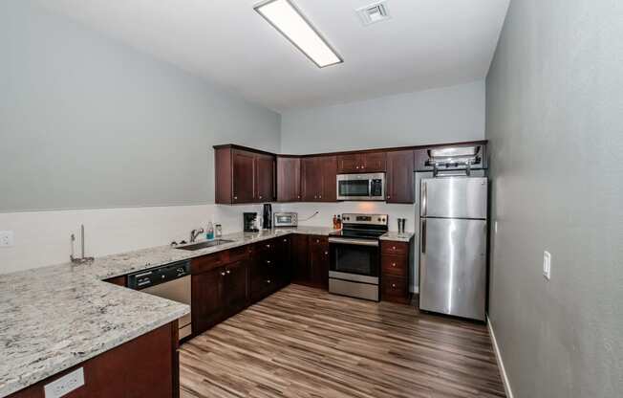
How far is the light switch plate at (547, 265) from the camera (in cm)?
137.5
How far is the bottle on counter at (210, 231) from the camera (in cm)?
378.9
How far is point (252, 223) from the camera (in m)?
4.48
